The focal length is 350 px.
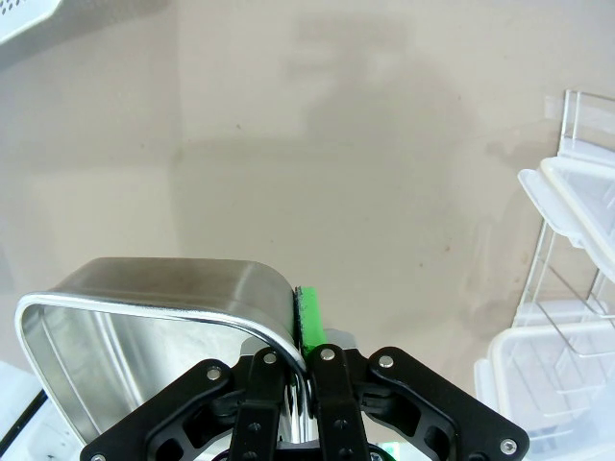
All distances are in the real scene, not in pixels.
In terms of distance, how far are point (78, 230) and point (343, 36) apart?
31.1cm

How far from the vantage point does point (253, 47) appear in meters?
0.228

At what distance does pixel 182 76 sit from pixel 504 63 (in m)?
0.248

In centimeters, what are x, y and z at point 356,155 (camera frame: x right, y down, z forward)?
(3.3, -6.0, 25.3)

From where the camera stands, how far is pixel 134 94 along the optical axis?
0.814ft

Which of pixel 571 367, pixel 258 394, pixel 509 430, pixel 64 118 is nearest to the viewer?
pixel 509 430

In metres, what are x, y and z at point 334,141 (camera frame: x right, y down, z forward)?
(0.018, -0.069, 0.251)

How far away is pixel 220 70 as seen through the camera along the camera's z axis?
23.7 centimetres

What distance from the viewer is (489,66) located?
21.7 centimetres

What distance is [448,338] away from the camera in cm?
30.9

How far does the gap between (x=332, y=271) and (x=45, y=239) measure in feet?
1.066

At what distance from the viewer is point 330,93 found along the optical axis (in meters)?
0.238

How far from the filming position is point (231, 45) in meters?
0.228

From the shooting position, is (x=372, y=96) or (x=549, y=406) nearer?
(x=372, y=96)

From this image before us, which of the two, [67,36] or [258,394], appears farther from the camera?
[67,36]

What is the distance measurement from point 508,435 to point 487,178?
0.732ft

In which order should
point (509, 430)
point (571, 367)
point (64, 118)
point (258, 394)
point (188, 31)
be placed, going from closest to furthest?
point (509, 430) → point (258, 394) → point (188, 31) → point (64, 118) → point (571, 367)

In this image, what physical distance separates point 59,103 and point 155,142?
124mm

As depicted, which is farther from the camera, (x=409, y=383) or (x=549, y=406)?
(x=549, y=406)

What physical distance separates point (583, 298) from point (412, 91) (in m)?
0.272

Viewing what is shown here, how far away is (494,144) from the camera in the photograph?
238 mm

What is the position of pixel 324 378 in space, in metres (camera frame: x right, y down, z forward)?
(0.004, 0.041, 0.094)

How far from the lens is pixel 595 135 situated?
222mm
